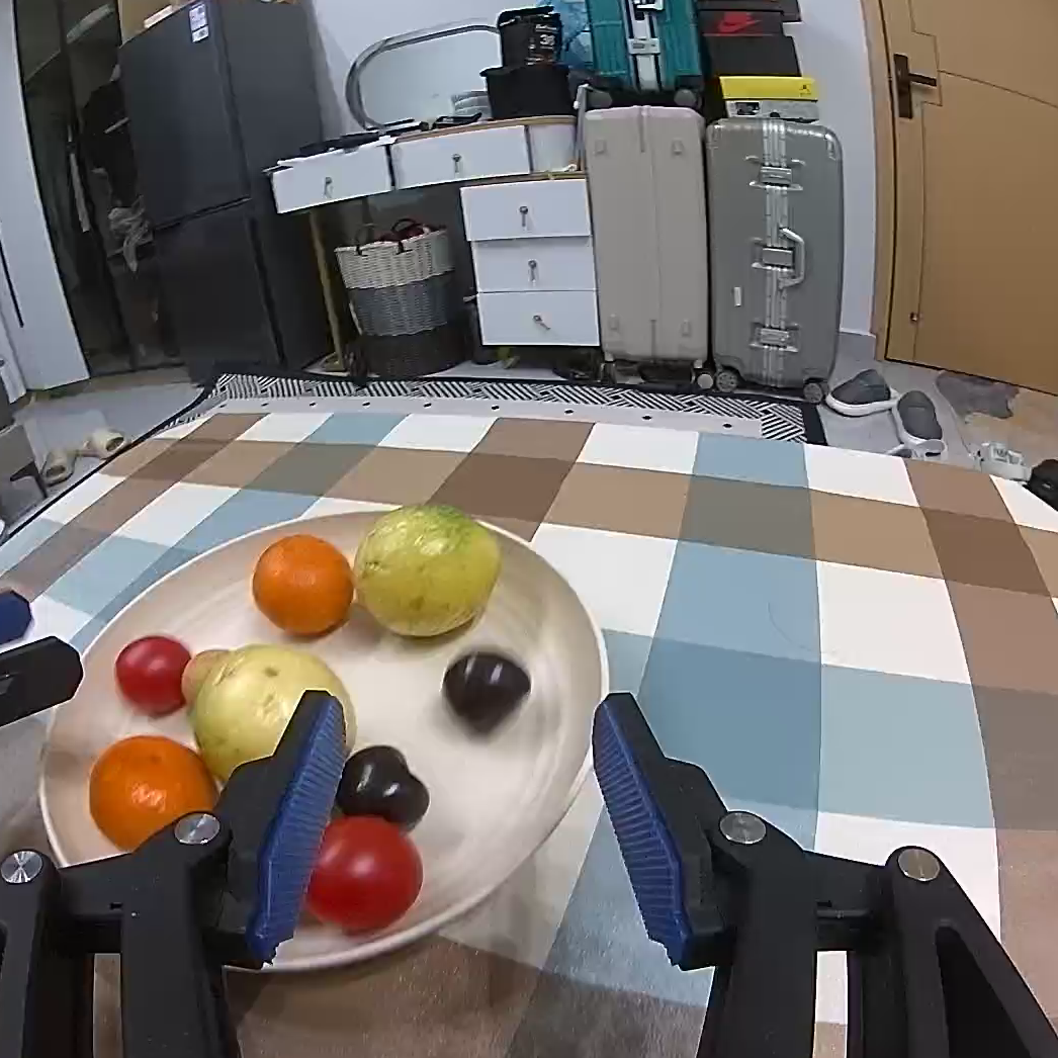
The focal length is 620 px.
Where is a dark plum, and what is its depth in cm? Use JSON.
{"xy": [487, 689], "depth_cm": 19.7}
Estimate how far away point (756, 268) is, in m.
1.37
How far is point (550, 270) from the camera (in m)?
1.67
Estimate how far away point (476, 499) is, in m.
0.34
